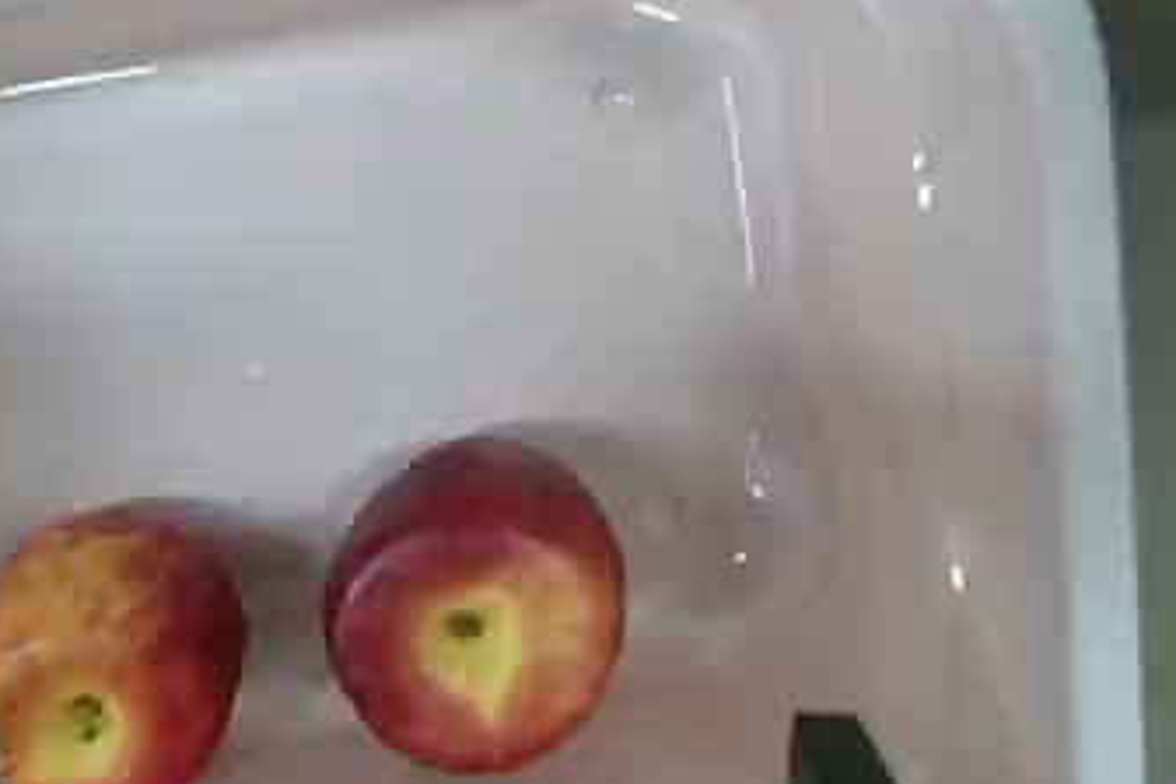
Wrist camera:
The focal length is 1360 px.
(1) Not the length, the width: how wide is the apple near <477, 586>?
Solution: About 6.8 cm
(2) Give me the range from the camera to the apple near <477, 586>.
Solution: About 30.4 cm
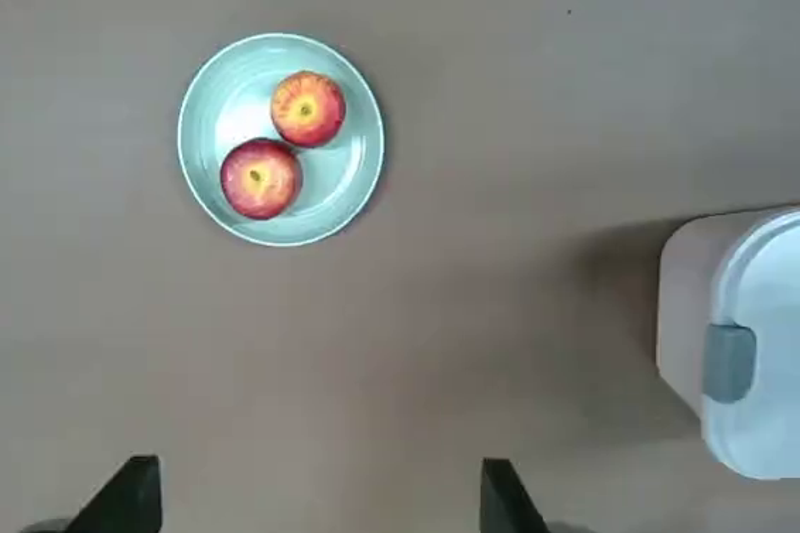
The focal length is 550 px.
(3) Not the length, the width: how wide is the green plate near <226, 101>?
Solution: About 19.8 cm
(4) Give me the range from the camera to the apple near <308, 110>.
Solution: About 48.1 cm
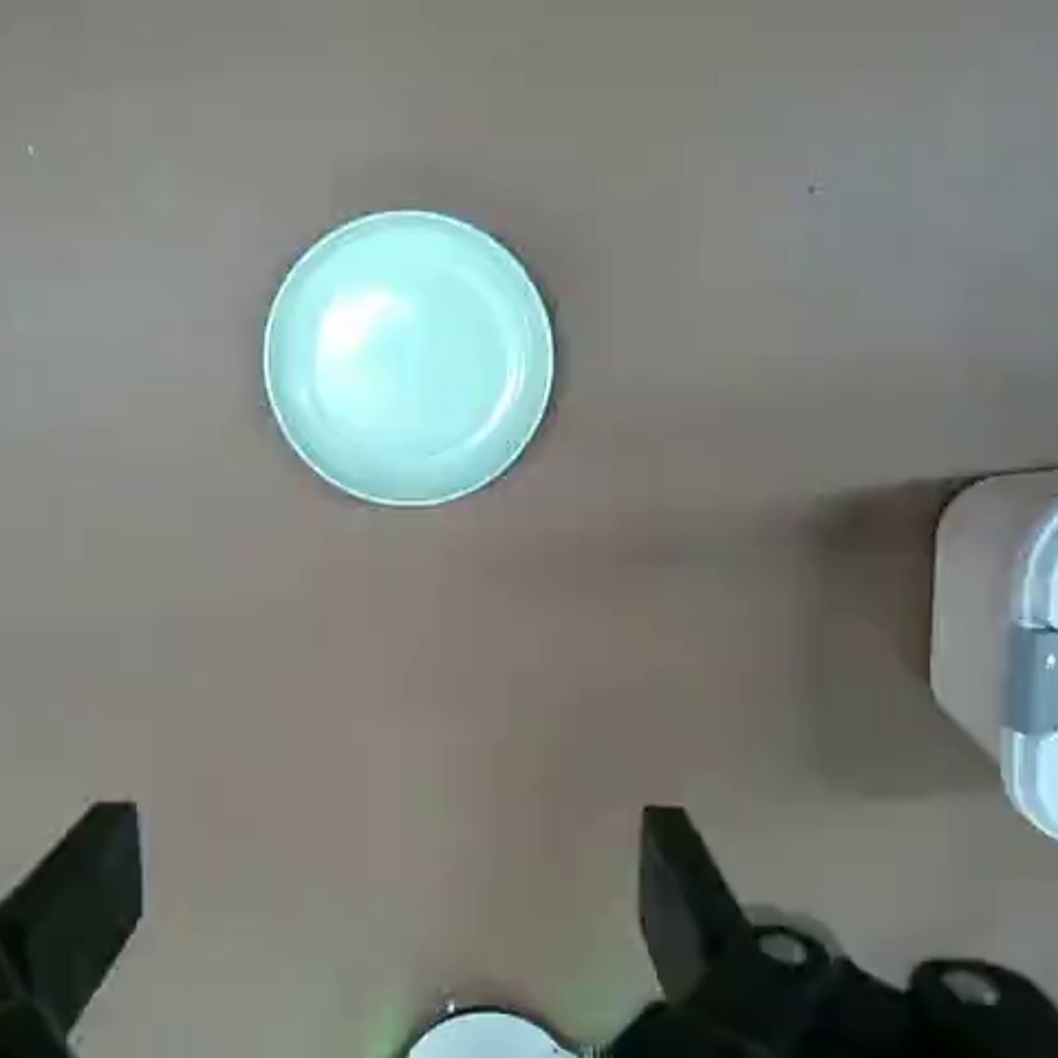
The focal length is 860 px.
(5) Not the length, the width: how wide is the plate near <408, 336>?
Solution: About 19.8 cm
(6) Give me the range from the camera to the plate near <408, 336>.
Solution: About 60.3 cm
